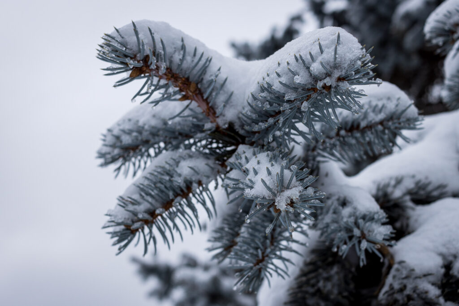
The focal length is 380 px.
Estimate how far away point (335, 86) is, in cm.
24.4
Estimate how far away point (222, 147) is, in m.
0.345
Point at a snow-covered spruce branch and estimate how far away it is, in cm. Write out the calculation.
Pixel: (272, 96)
Endpoints: (97, 55), (375, 82)
Size in pixels = sqrt((375 - 97)^2 + (82 - 55)^2) = 279 px
True size ≈ 19.7 cm
Depth = focal length * true size / size in pixels = 380 * 19.7 / 279 = 26.8 cm
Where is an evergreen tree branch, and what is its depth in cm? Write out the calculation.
Pixel: (164, 199)
Endpoints: (114, 242), (214, 159)
Size in pixels = sqrt((214 - 114)^2 + (242 - 159)^2) = 130 px
True size ≈ 10.4 cm
Depth = focal length * true size / size in pixels = 380 * 10.4 / 130 = 30.4 cm
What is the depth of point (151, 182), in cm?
31.0
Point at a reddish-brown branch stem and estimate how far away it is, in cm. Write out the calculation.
Pixel: (178, 84)
Endpoints: (133, 59), (216, 115)
Size in pixels = sqrt((216 - 133)^2 + (115 - 59)^2) = 100 px
True size ≈ 7.6 cm
Depth = focal length * true size / size in pixels = 380 * 7.6 / 100 = 28.9 cm
